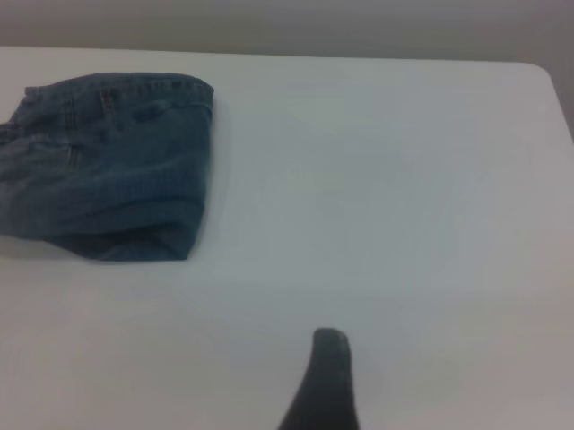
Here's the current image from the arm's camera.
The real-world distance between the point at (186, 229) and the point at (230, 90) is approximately 10.3 inches.
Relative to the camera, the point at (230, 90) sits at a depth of 28.5 inches.
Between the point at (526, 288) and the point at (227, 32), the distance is 22.0 inches.
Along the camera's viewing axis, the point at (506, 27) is 30.2 inches out.
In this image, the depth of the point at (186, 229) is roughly 21.1 inches.
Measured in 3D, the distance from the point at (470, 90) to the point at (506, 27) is 5.6 inches.
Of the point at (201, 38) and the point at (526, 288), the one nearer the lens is the point at (526, 288).
